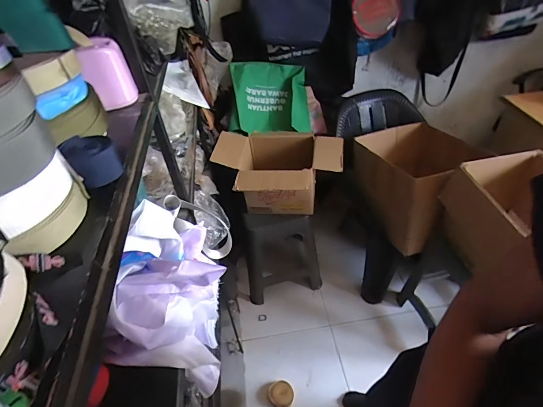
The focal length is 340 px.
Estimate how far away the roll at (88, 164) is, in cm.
38.3
